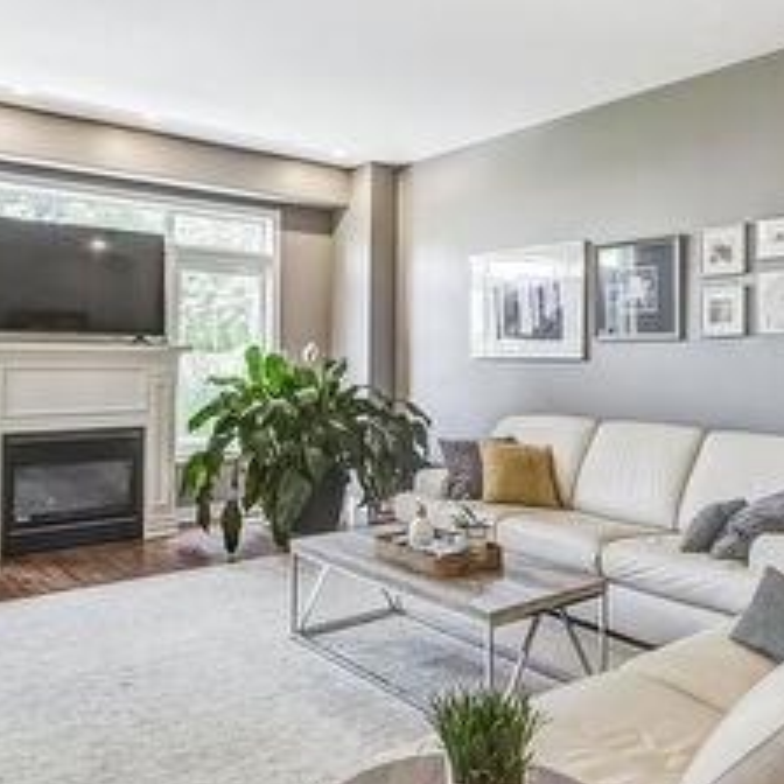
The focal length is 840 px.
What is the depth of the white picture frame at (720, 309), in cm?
434.4
